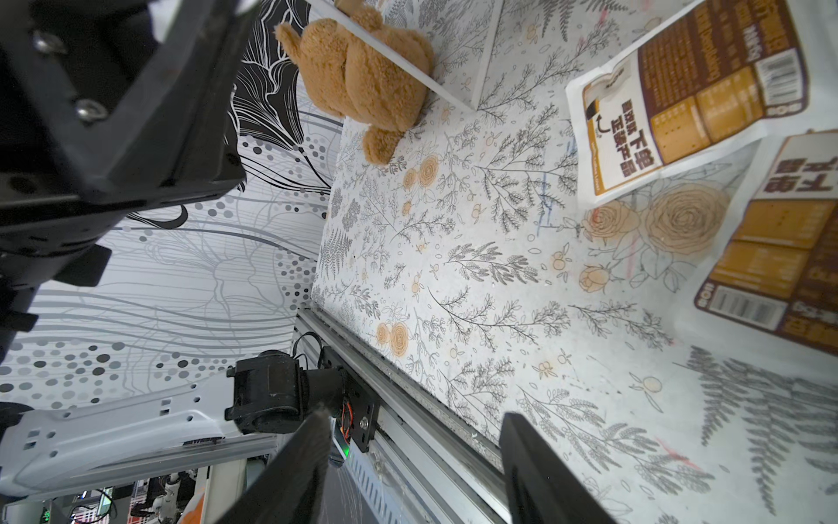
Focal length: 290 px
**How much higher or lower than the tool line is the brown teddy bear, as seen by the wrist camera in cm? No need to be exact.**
11 cm up.

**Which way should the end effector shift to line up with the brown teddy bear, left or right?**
Left.

